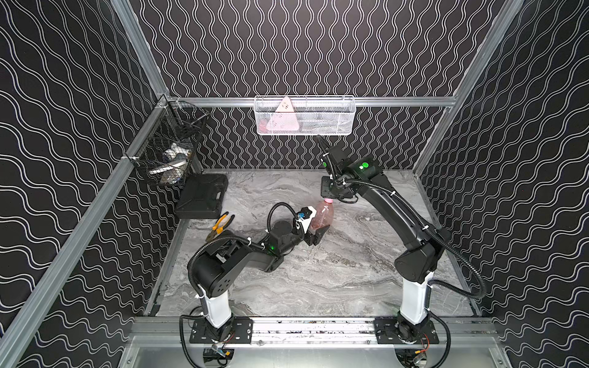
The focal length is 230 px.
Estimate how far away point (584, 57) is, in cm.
52.1
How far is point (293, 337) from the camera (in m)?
0.750
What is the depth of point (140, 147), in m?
0.753
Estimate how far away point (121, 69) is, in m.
0.722
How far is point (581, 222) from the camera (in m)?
0.520
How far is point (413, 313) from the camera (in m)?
0.625
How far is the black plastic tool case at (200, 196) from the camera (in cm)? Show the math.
Edges: (179, 196), (222, 196)
Real size ≈ 19.1 cm
Size in the image = 222 - 179 = 43 px
Depth = focal length · real size / size in the image = 230 · 19.1 / 43 = 102.2 cm
